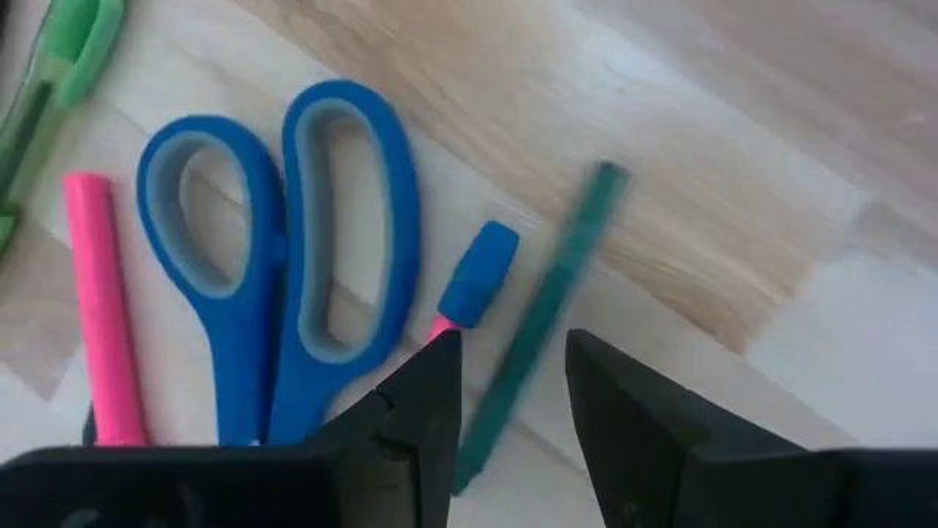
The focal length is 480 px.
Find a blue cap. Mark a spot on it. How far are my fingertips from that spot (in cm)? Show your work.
Where the fingertips would meet: pixel (516, 348), depth ≈ 10.9 cm
Blue cap: pixel (477, 276), depth ≈ 11.0 cm
Forward = object depth − fingertip depth = 11.0 − 10.9 = 0.1 cm
Right of the fingertips ≈ -0.9 cm
Down from the fingertips ≈ -1.6 cm
Distance = √(forward² + right² + down²) = √(0.1² + (-0.9)² + (-1.6)²) = 1.8 cm
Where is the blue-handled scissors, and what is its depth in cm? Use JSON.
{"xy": [279, 264], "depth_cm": 12.0}
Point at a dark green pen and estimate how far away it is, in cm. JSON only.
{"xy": [535, 330], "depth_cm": 11.5}
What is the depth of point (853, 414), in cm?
10.4
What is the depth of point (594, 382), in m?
0.087
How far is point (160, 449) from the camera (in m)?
0.036
